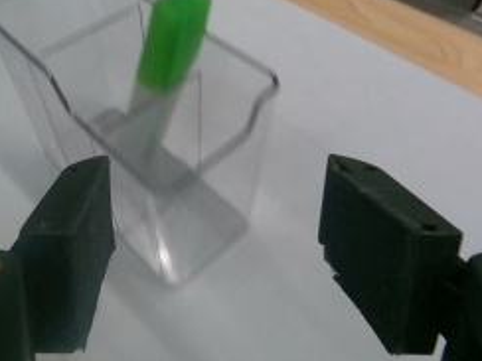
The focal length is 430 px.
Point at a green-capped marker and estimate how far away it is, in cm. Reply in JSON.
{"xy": [180, 6], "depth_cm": 15.7}
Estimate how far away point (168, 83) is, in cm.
18.0
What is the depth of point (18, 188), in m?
0.257
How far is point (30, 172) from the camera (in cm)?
26.4
